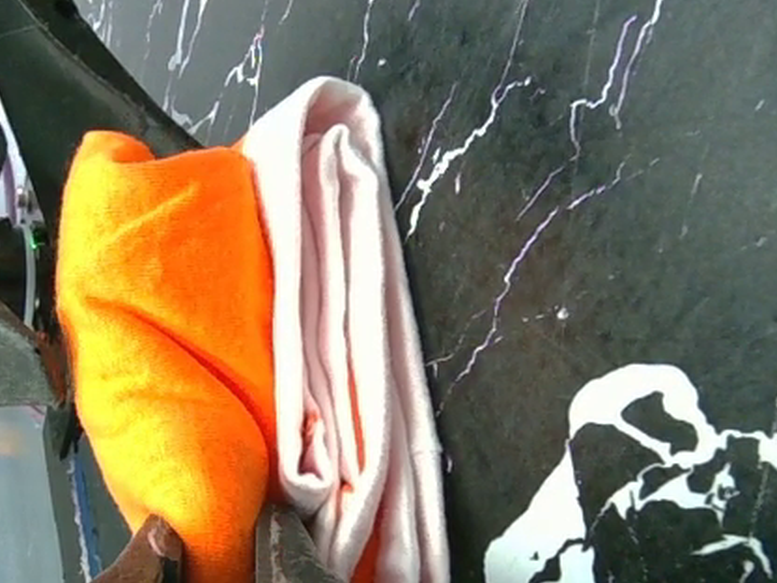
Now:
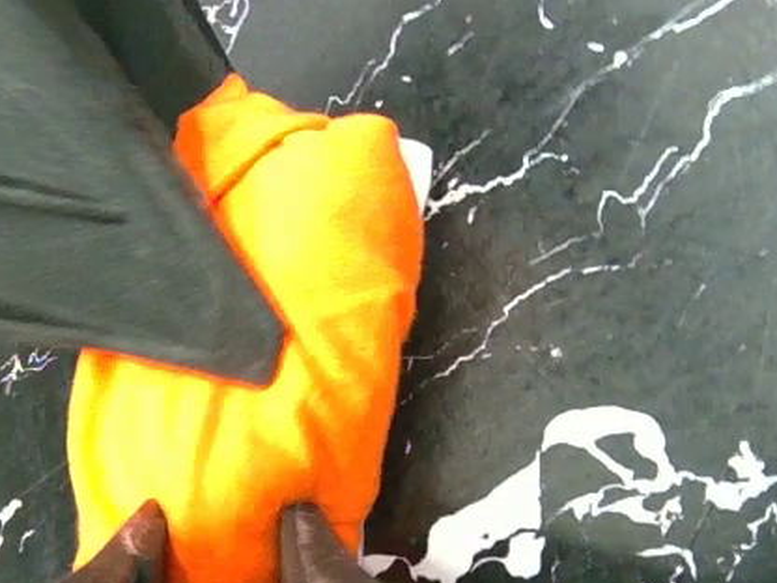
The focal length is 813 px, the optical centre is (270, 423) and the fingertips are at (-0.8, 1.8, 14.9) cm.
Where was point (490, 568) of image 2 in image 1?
out of view
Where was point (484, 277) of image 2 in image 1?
[481, 248]
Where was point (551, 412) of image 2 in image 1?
[571, 388]
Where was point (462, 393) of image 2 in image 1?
[485, 389]
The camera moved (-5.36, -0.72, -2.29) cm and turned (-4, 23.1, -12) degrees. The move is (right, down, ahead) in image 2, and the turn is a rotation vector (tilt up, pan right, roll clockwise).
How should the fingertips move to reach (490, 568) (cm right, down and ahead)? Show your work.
Match in image 1: out of view, so can't triangulate
Depth by eye ≈ 14.6 cm
Right of the camera = (x − centre x) × depth ÷ focal length = (490 − 270) × 14.6 ÷ 813 = 4.0 cm
Down from the camera = (y − centre y) × depth ÷ focal length = (568 − 423) × 14.6 ÷ 813 = 2.6 cm
From the fingertips = (right, down, depth) − fingertips = (4.0, 2.6, 14.6) − (-0.8, 1.8, 14.9) = (4.8, 0.8, -0.3) cm
Would the fingertips close on that exact spot? maybe
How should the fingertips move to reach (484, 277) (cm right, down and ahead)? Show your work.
Match in image 1: (481, 248)
Lens distortion: small
With the camera's turn undone = (481, 248) rotated by (4, -23.1, 12) degrees = (188, 207)
Shift in x = 188 − 484 = -296 px
Pixels from centre = 188 − 270 = -82 px
Depth = (focal length × move right − pixels from centre × move ahead) ÷ shift = (813 × (-5.36) − (-82) × (-2.29)) ÷ (-296) = (-4357.68 − 187.78) ÷ (-296) = -4545.46 ÷ (-296) = 15.4 cm
Right of the camera = (x − centre x) × depth ÷ focal length = (484 − 270) × 15.4 ÷ 813 = 4.1 cm
Down from the camera = (y − centre y) × depth ÷ focal length = (277 − 423) × 15.4 ÷ 813 = -2.8 cm
From the fingertips = (right, down, depth) − fingertips = (4.1, -2.8, 15.4) − (-0.8, 1.8, 14.9) = (4.9, -4.6, 0.5) cm
Would the fingertips close on that exact spot? no
